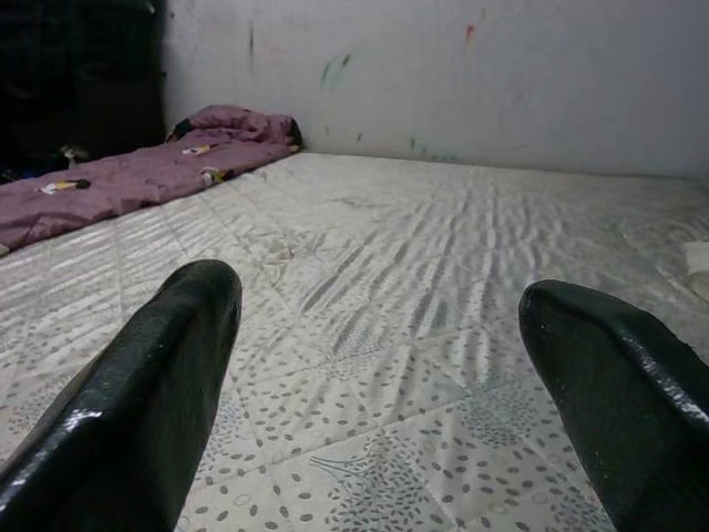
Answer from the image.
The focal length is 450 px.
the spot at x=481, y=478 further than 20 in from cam No
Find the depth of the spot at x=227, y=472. 13.1 in
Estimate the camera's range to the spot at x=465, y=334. 20.3 in
